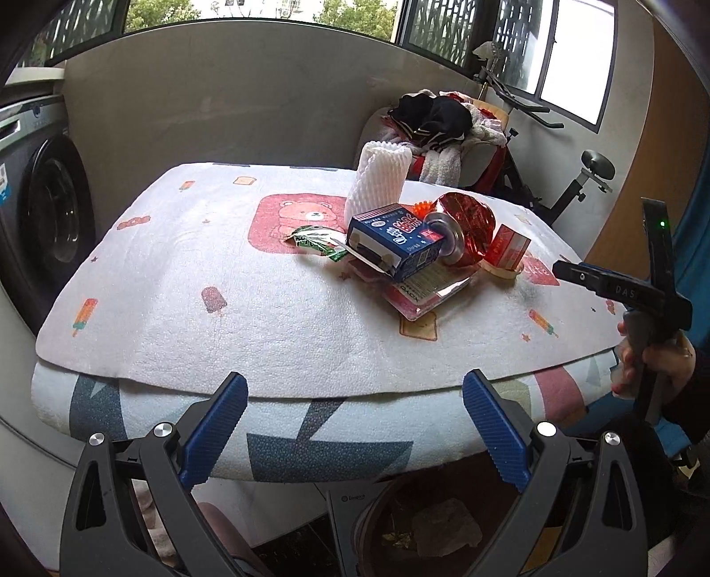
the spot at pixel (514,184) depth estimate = 1248 mm
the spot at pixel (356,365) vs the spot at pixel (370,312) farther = The spot at pixel (370,312)
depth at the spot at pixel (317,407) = 189 mm
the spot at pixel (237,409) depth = 101 mm
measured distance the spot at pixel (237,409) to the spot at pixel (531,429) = 113 mm
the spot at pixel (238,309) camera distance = 240 mm
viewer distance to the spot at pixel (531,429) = 68 mm
